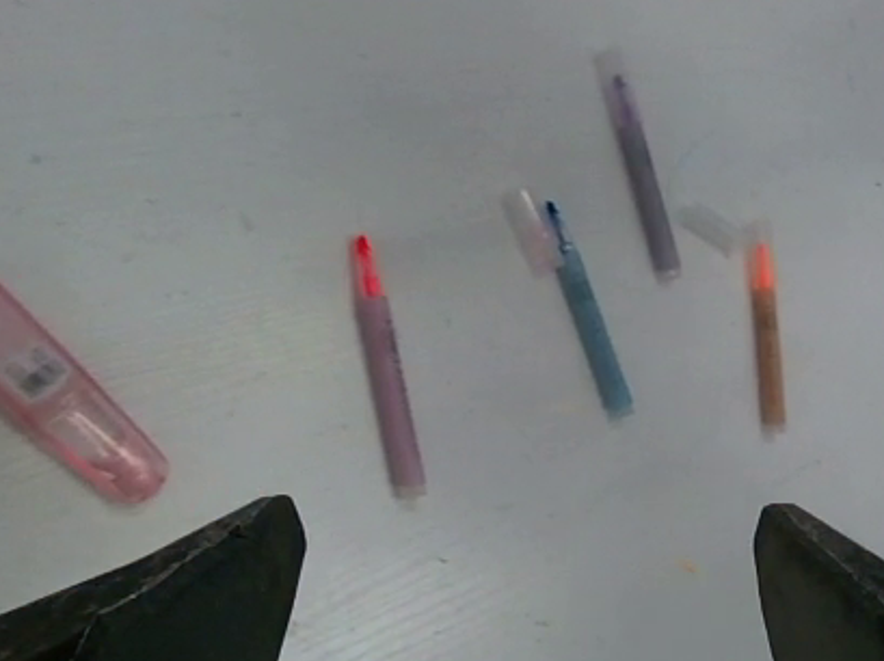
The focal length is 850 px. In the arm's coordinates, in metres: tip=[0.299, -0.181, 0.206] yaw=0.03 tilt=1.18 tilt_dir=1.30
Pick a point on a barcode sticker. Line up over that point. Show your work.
Barcode sticker: at (35, 372)
Going straight down, the gripper lands at: (229, 556)
Offset right in the picture ~ -0.066 m
Offset up in the picture ~ 0.054 m
Picture right, in the arm's axes = (cos(yaw), sin(yaw)) = (cos(0.03), sin(0.03)) = (1.000, 0.030)
Picture up, in the arm's axes = (-sin(yaw), cos(yaw)) = (-0.030, 1.000)
Move = offset right * picture right + offset up * picture up = -0.066 * (1.000, 0.030) + 0.054 * (-0.030, 1.000) = (-0.068, 0.052) m
Goal = tip + move = (0.299, -0.181) + (-0.068, 0.052) = (0.231, -0.129) m
Distance to move = sqrt((-0.068)**2 + 0.052**2) = 0.086 m
Lined up already (within 0.02 m)? 0.086 >= 0.02, so no
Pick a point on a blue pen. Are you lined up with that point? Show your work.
Blue pen: at (573, 277)
Going straight down, the gripper lands at: (229, 556)
Offset right in the picture ~ 0.142 m
Offset up in the picture ~ 0.133 m
Picture right, in the arm's axes = (cos(yaw), sin(yaw)) = (cos(0.03), sin(0.03)) = (1.000, 0.030)
Picture up, in the arm's axes = (-sin(yaw), cos(yaw)) = (-0.030, 1.000)
Move = offset right * picture right + offset up * picture up = 0.142 * (1.000, 0.030) + 0.133 * (-0.030, 1.000) = (0.138, 0.137) m
Goal = tip + move = (0.299, -0.181) + (0.138, 0.137) = (0.437, -0.044) m
Distance to move = sqrt(0.138**2 + 0.137**2) = 0.194 m
Lined up (within 0.02 m)? 0.194 >= 0.02, so no
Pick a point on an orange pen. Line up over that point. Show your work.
Orange pen: at (759, 255)
Going straight down, the gripper lands at: (229, 556)
Offset right in the picture ~ 0.272 m
Offset up in the picture ~ 0.176 m
Picture right, in the arm's axes = (cos(yaw), sin(yaw)) = (cos(0.03), sin(0.03)) = (1.000, 0.030)
Picture up, in the arm's axes = (-sin(yaw), cos(yaw)) = (-0.030, 1.000)
Move = offset right * picture right + offset up * picture up = 0.272 * (1.000, 0.030) + 0.176 * (-0.030, 1.000) = (0.267, 0.184) m
Goal = tip + move = (0.299, -0.181) + (0.267, 0.184) = (0.566, 0.003) m
Distance to move = sqrt(0.267**2 + 0.184**2) = 0.324 m
Lined up already (within 0.02 m)? 0.324 >= 0.02, so no
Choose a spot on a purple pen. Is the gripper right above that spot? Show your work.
Purple pen: at (621, 104)
Going straight down, the gripper lands at: (229, 556)
Offset right in the picture ~ 0.170 m
Offset up in the picture ~ 0.231 m
Picture right, in the arm's axes = (cos(yaw), sin(yaw)) = (cos(0.03), sin(0.03)) = (1.000, 0.030)
Picture up, in the arm's axes = (-sin(yaw), cos(yaw)) = (-0.030, 1.000)
Move = offset right * picture right + offset up * picture up = 0.170 * (1.000, 0.030) + 0.231 * (-0.030, 1.000) = (0.163, 0.236) m
Goal = tip + move = (0.299, -0.181) + (0.163, 0.236) = (0.462, 0.055) m
Distance to move = sqrt(0.163**2 + 0.236**2) = 0.287 m
Lined up (within 0.02 m)? 0.287 >= 0.02, so no
